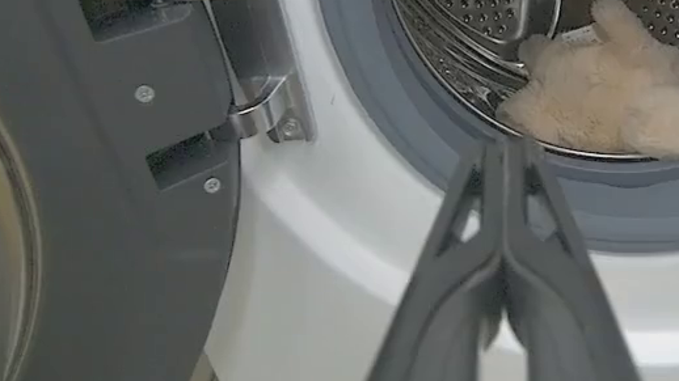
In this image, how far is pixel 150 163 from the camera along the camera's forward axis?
33.2 cm

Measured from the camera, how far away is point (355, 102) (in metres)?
0.374

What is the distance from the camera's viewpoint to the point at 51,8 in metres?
0.280

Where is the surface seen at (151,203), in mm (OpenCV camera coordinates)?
(-84, 5, 335)

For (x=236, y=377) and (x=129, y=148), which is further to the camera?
(x=236, y=377)

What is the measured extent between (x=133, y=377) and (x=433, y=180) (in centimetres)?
18.2

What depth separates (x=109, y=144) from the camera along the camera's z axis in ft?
1.031

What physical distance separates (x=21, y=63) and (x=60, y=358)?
0.141m

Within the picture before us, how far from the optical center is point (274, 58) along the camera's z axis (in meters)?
0.364

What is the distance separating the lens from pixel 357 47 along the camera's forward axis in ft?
1.152

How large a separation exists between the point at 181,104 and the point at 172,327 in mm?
119

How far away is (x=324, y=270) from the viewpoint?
16.87 inches

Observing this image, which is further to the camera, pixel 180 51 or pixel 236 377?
pixel 236 377

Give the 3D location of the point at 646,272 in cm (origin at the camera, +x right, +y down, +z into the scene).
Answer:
(19.2, 5.6, 38.9)

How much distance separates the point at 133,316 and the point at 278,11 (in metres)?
0.165

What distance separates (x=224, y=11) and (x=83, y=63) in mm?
81

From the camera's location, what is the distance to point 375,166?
398 millimetres

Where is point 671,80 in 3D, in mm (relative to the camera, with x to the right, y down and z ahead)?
(240, -79, 431)

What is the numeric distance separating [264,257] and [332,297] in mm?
50

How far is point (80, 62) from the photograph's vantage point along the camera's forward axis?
294 millimetres
